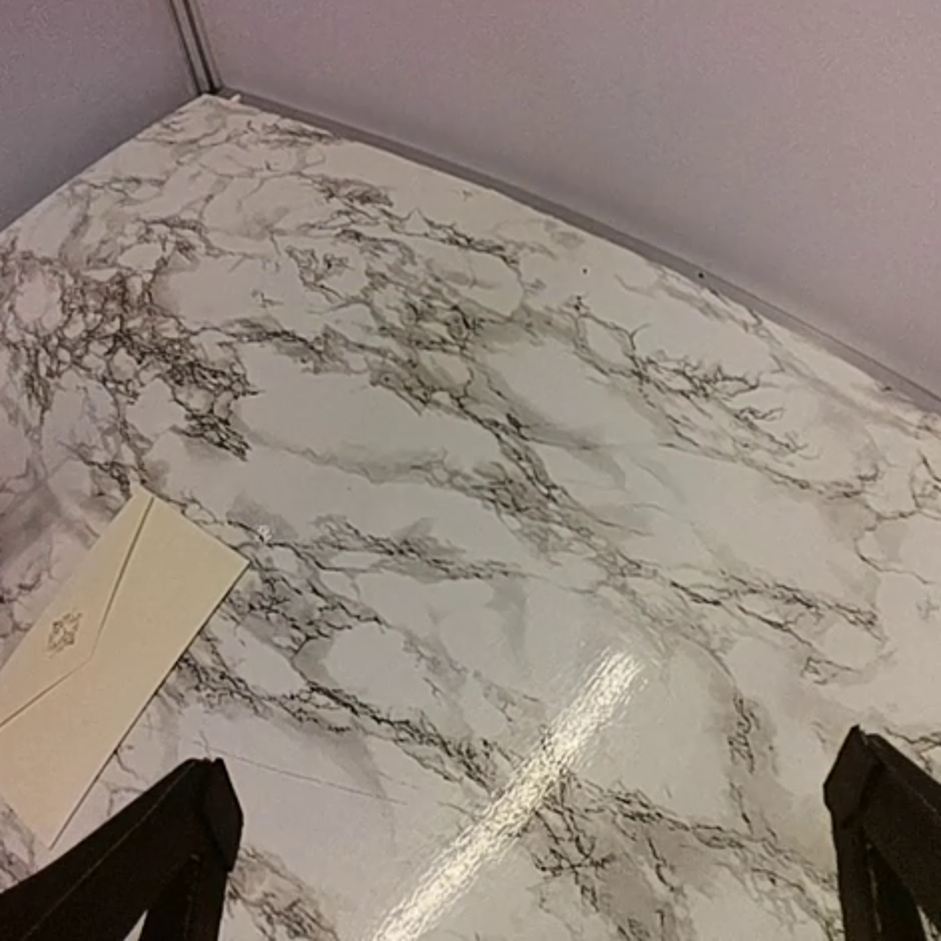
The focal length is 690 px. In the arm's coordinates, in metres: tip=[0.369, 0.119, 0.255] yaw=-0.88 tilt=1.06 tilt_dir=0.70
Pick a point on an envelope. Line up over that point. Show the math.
Envelope: at (100, 652)
Where the gripper would land: (525, 856)
Error right in the picture ≈ -0.254 m
Error up in the picture ≈ 0.098 m
Picture right, in the arm's axes = (cos(yaw), sin(yaw)) = (cos(-0.88), sin(-0.88)) = (0.637, -0.771)
Picture up, in the arm's axes = (-sin(yaw), cos(yaw)) = (0.771, 0.637)
Move = error right × picture right + error up × picture up = -0.254 × (0.637, -0.771) + 0.098 × (0.771, 0.637) = (-0.086, 0.258) m
Target = tip + move = (0.369, 0.119) + (-0.086, 0.258) = (0.283, 0.377) m
Distance to move = √((-0.086)² + 0.258²) = 0.272 m
Lined up already (within 0.02 m)? 0.272 ≥ 0.02, so no
